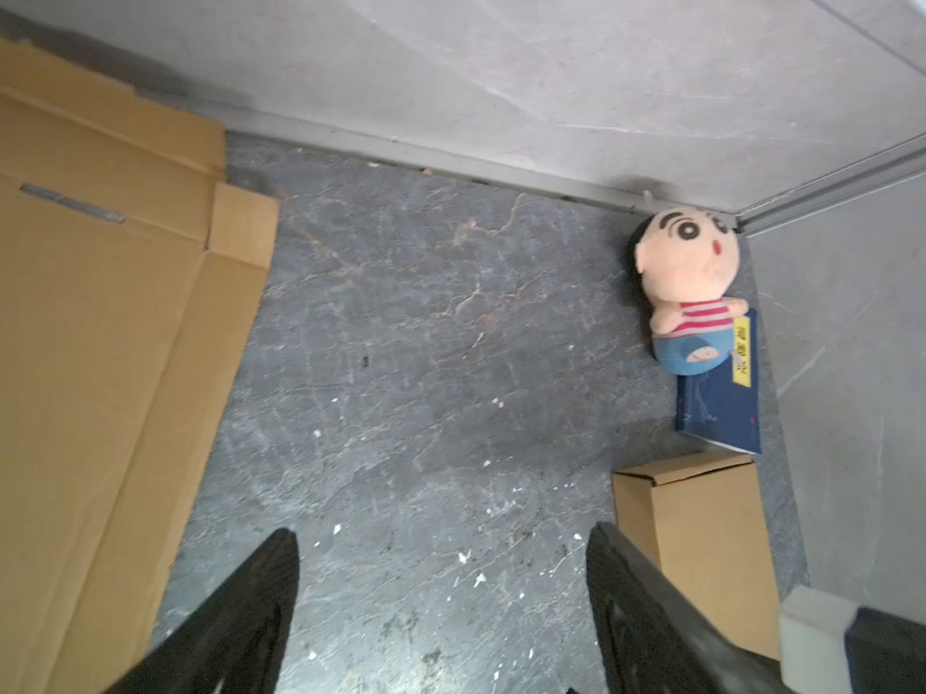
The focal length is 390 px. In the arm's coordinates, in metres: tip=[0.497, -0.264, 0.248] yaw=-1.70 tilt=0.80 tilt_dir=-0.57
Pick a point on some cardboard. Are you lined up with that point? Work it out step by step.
Cardboard: pixel (72, 299)
Where the gripper would land, going straight down: (319, 470)
Offset right in the picture ≈ -0.163 m
Offset up in the picture ≈ 0.107 m
Picture right, in the arm's axes = (cos(yaw), sin(yaw)) = (cos(-1.70), sin(-1.70)) = (-0.129, -0.992)
Picture up, in the arm's axes = (-sin(yaw), cos(yaw)) = (0.992, -0.129)
Move = offset right · picture right + offset up · picture up = -0.163 · (-0.129, -0.992) + 0.107 · (0.992, -0.129) = (0.127, 0.148) m
Target = tip + move = (0.497, -0.264) + (0.127, 0.148) = (0.624, -0.116) m
Distance to move = √(0.127² + 0.148²) = 0.195 m
Lined up (within 0.02 m)? 0.195 ≥ 0.02, so no
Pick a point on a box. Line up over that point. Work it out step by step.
Box: pixel (690, 516)
Where the gripper would land, going straight down: (319, 470)
Offset right in the picture ≈ 0.345 m
Offset up in the picture ≈ -0.052 m
Picture right, in the arm's axes = (cos(yaw), sin(yaw)) = (cos(-1.70), sin(-1.70)) = (-0.129, -0.992)
Picture up, in the arm's axes = (-sin(yaw), cos(yaw)) = (0.992, -0.129)
Move = offset right · picture right + offset up · picture up = 0.345 · (-0.129, -0.992) + (-0.052) · (0.992, -0.129) = (-0.096, -0.336) m
Target = tip + move = (0.497, -0.264) + (-0.096, -0.336) = (0.401, -0.600) m
Distance to move = √((-0.096)² + (-0.336)²) = 0.349 m
Lined up to begin with (within 0.02 m)? 0.349 ≥ 0.02, so no
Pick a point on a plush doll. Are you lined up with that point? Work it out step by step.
Plush doll: pixel (686, 251)
Where the gripper would land, going straight down: (319, 470)
Offset right in the picture ≈ 0.334 m
Offset up in the picture ≈ 0.190 m
Picture right, in the arm's axes = (cos(yaw), sin(yaw)) = (cos(-1.70), sin(-1.70)) = (-0.129, -0.992)
Picture up, in the arm's axes = (-sin(yaw), cos(yaw)) = (0.992, -0.129)
Move = offset right · picture right + offset up · picture up = 0.334 · (-0.129, -0.992) + 0.190 · (0.992, -0.129) = (0.145, -0.356) m
Target = tip + move = (0.497, -0.264) + (0.145, -0.356) = (0.642, -0.620) m
Distance to move = √(0.145² + (-0.356)²) = 0.384 m
Lined up (within 0.02 m)? 0.384 ≥ 0.02, so no
